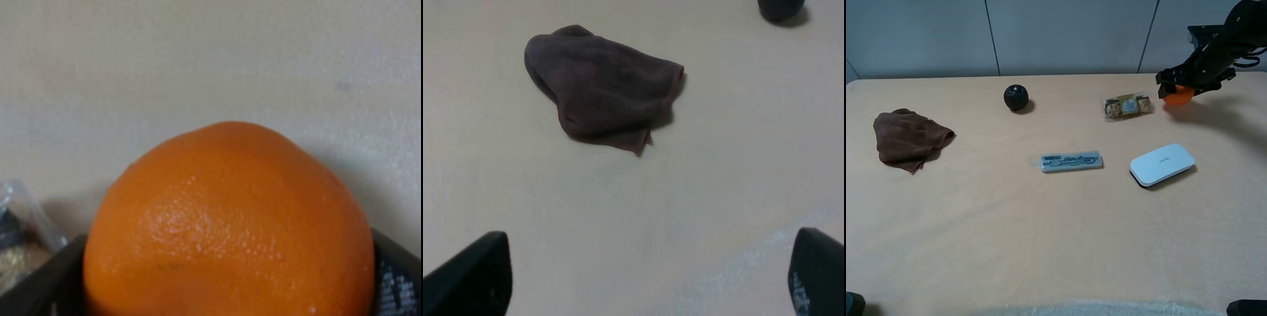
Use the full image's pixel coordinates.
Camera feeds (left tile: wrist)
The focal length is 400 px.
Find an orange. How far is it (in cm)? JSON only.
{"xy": [226, 223], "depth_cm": 8.0}
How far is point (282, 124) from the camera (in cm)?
16.6
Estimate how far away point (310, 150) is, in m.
0.17
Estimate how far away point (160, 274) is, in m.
0.08
